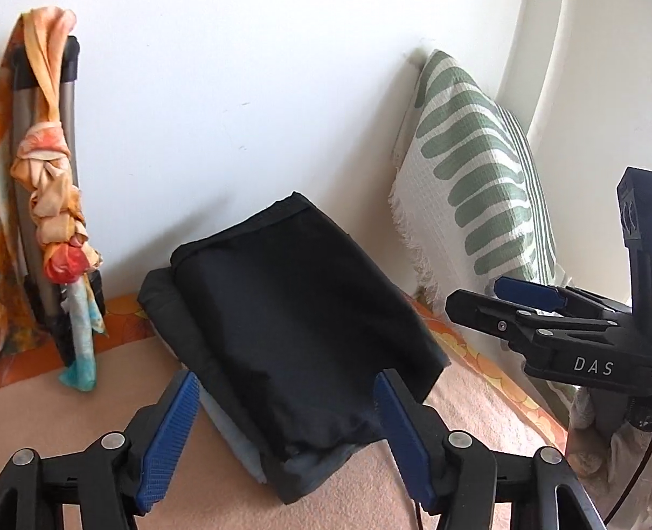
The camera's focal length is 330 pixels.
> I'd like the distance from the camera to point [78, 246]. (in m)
About 0.199 m.
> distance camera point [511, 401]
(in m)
About 0.401 m.
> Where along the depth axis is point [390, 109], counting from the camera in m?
About 0.541 m.
